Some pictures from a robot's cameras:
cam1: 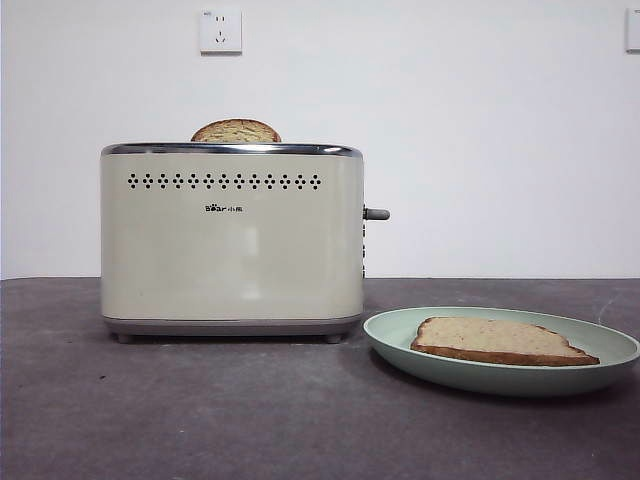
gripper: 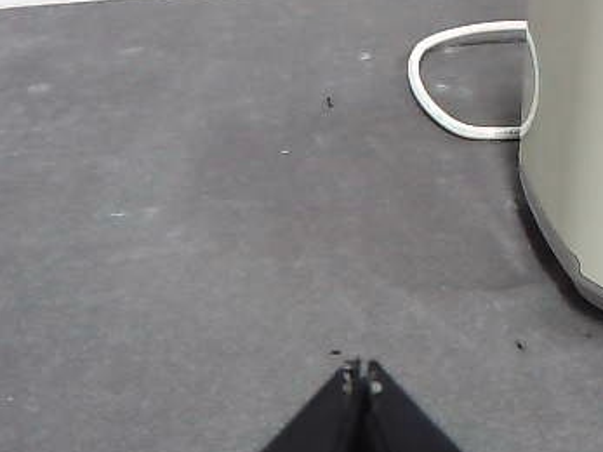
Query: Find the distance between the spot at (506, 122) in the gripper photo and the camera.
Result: 0.471 m
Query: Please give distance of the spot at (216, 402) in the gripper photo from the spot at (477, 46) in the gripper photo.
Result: 0.380 m
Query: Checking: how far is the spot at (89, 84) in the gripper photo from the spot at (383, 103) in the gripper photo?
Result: 0.222 m
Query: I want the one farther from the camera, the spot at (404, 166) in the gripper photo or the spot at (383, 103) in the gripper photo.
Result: the spot at (383, 103) in the gripper photo
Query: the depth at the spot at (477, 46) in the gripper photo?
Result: 0.580 m
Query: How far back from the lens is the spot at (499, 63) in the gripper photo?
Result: 0.547 m
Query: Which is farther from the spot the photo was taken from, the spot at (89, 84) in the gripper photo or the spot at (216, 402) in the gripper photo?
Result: the spot at (89, 84) in the gripper photo
